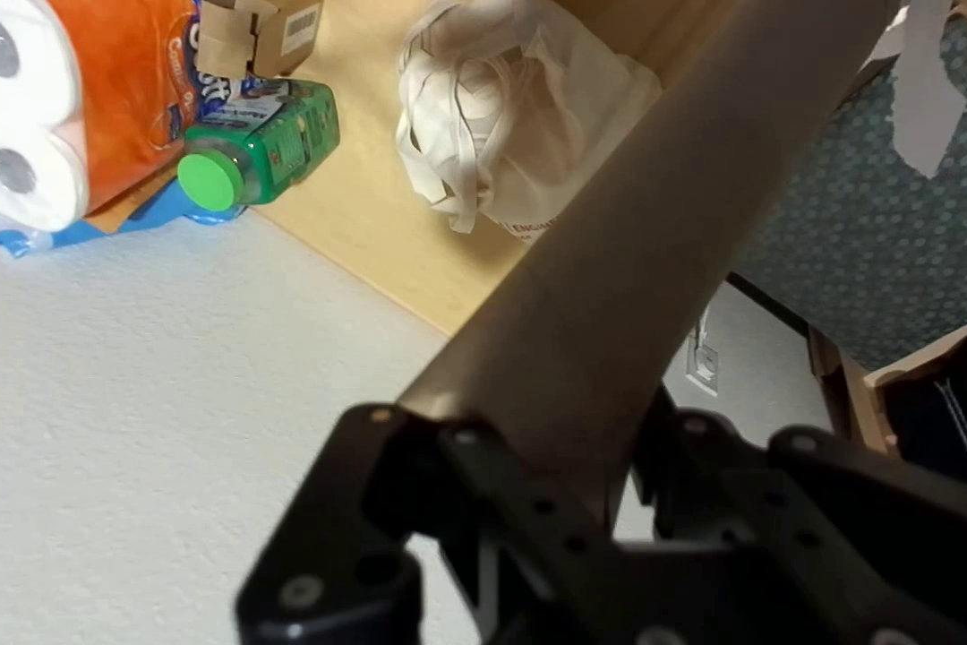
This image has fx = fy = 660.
The paper-roll pack located at (64,119) lies at a distance from the green bottle located at (263,140) of about 173 mm.
Edge to edge, the green bottle spans 111 mm.
Seen from the camera, of the paper-roll pack located at (64,119) and the small cardboard box located at (256,32) the further one is the small cardboard box.
